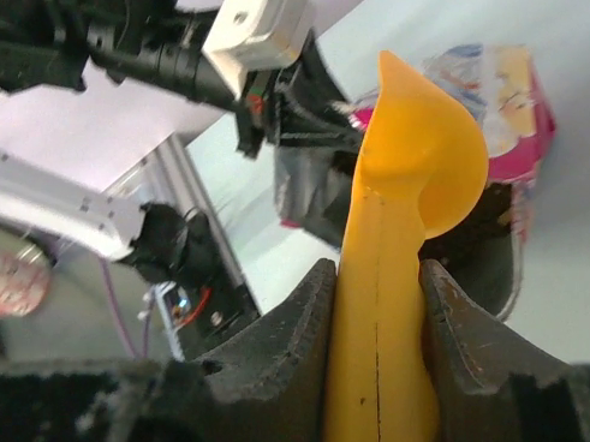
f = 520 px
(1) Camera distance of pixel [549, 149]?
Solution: roughly 56.8 centimeters
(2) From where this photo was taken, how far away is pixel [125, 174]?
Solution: roughly 100.7 centimeters
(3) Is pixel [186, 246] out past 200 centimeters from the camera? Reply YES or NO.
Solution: NO
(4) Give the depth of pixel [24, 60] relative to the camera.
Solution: roughly 35.4 centimeters
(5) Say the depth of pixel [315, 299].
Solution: roughly 11.0 centimeters
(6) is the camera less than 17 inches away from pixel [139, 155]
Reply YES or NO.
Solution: NO
